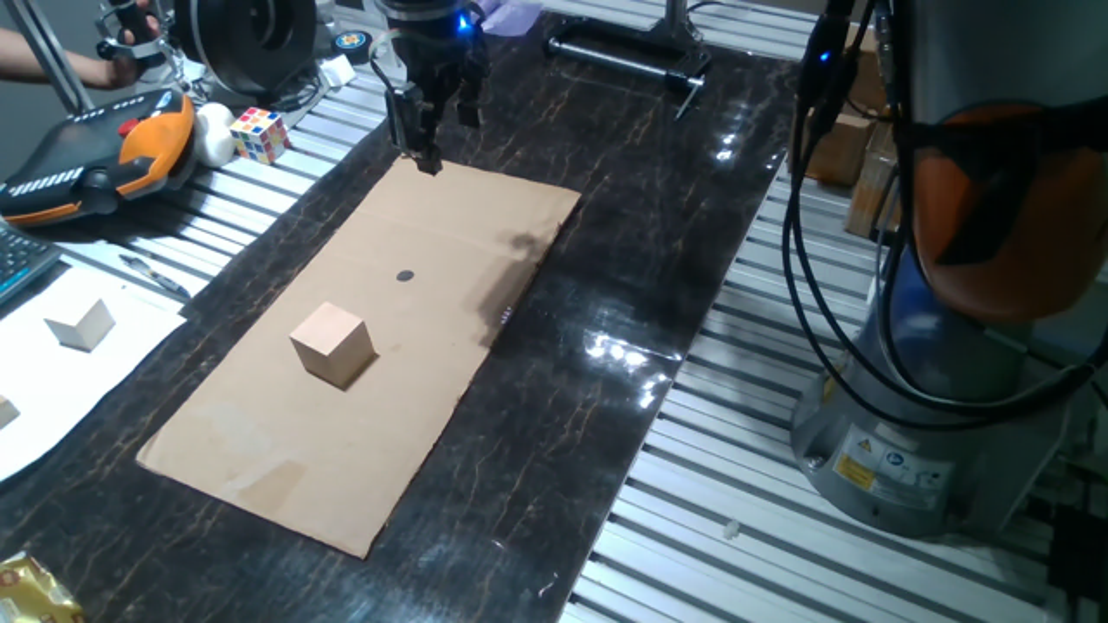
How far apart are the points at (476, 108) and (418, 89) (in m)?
0.111
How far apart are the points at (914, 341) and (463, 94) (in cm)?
50.0
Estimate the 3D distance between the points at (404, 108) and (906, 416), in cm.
51.3
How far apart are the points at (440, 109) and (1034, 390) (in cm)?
57.2
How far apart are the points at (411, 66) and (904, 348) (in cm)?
49.8
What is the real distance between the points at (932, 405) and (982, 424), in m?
0.042
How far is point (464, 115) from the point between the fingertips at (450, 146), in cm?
4.4
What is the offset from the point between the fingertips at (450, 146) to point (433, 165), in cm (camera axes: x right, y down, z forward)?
-1.2, 2.7, -3.9
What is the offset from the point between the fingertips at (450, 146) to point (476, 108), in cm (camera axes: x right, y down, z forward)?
2.7, -4.1, 0.4
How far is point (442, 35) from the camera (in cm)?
70.5
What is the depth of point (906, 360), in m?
0.661
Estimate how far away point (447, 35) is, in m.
0.707
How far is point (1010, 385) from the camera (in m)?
0.637
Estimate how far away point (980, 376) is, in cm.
63.9
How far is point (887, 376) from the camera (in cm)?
67.0
